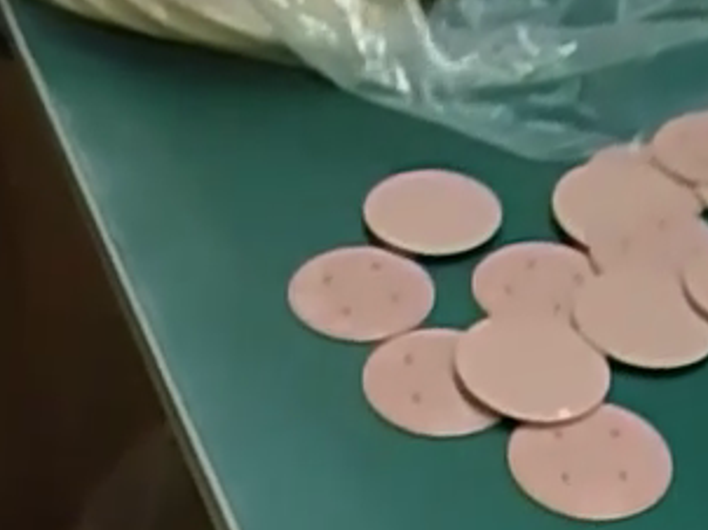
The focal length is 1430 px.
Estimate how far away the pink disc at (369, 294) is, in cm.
43.7
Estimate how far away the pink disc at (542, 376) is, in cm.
41.0
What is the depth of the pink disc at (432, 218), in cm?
46.0
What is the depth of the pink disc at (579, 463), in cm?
38.8
